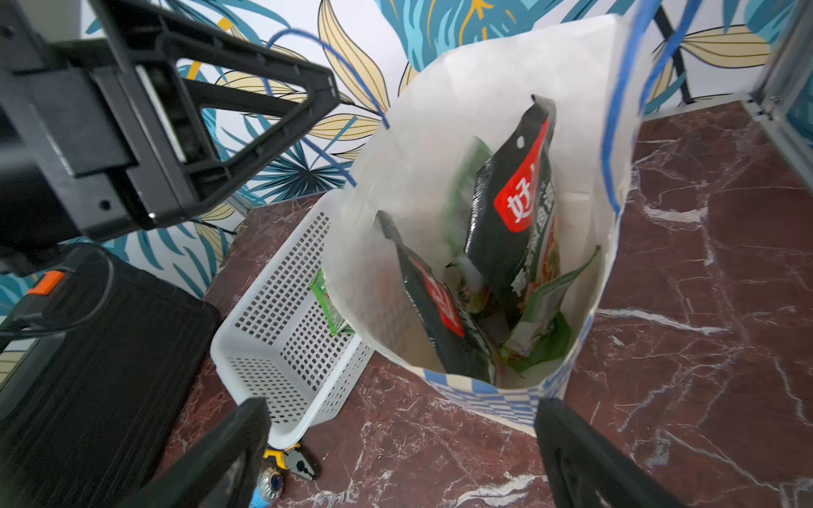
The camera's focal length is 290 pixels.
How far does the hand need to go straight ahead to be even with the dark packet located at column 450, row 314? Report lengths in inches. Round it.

4

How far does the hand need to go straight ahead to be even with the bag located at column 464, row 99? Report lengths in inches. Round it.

12

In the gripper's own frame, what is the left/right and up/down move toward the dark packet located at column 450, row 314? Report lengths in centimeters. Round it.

4 right; 4 down

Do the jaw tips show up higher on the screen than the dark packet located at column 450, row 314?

no

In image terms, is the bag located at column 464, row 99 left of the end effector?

no

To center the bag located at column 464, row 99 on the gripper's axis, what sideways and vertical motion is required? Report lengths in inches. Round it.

3 right; 3 up

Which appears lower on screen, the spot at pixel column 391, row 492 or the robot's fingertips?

the spot at pixel column 391, row 492

